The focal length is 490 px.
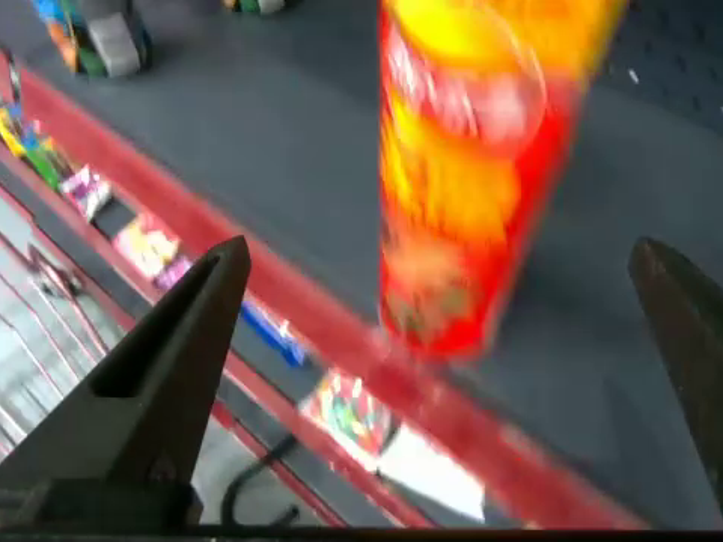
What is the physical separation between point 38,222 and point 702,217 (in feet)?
4.842

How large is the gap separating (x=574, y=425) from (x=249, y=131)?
0.288 meters

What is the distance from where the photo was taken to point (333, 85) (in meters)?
0.402

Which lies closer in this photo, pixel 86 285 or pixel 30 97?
pixel 30 97

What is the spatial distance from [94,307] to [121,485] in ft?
4.498

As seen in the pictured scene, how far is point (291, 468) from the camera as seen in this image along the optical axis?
3.379ft

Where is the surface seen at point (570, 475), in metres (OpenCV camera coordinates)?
(0.096, 0.093, 0.220)

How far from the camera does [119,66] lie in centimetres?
39.2

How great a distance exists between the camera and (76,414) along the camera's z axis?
77mm

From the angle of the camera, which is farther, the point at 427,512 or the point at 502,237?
the point at 427,512

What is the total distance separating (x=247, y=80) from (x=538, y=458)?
34.4cm

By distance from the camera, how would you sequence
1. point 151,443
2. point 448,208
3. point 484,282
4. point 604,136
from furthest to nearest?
point 604,136, point 484,282, point 448,208, point 151,443

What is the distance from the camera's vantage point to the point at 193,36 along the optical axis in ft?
1.442

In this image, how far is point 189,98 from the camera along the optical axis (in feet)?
1.285

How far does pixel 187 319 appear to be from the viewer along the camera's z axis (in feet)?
0.318

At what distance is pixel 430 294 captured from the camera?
203 mm

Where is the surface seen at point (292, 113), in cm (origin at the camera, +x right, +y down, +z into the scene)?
(-5.0, -11.8, 38.1)

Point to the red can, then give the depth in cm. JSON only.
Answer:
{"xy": [469, 196], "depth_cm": 15.6}
